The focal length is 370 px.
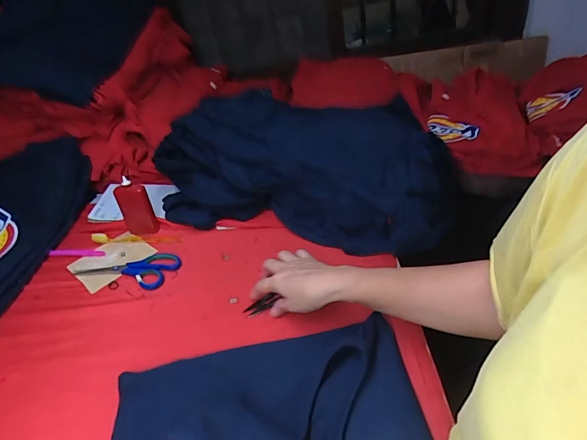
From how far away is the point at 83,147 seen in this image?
0.87 meters

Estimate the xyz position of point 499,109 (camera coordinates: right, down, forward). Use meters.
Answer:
(0.506, -0.272, 0.921)

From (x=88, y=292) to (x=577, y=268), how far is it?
0.66 m

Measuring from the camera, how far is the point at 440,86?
1040 millimetres

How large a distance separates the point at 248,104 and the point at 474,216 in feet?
2.00

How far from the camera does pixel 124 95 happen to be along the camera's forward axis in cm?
85.4

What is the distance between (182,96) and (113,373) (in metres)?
0.81

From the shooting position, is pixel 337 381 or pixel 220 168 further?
pixel 220 168

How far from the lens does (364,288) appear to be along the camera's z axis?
0.44 meters

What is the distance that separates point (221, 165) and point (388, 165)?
30.9 centimetres

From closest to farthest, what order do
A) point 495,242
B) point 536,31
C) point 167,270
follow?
point 495,242
point 167,270
point 536,31

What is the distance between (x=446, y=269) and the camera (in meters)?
0.43

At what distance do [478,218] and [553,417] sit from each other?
2.631 feet

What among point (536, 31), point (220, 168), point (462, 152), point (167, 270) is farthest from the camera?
point (536, 31)

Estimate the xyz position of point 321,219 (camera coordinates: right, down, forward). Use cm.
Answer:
(4.9, -0.2, 66.3)

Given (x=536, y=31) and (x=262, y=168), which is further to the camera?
(x=536, y=31)

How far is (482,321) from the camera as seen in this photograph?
15.91 inches

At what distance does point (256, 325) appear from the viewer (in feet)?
1.72

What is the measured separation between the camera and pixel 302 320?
51.4 cm

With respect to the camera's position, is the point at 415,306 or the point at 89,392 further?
the point at 89,392

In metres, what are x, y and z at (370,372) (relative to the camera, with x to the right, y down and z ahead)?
(0.088, 0.172, 0.424)

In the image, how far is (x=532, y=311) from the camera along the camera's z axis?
0.786 ft

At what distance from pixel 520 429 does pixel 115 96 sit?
898 mm
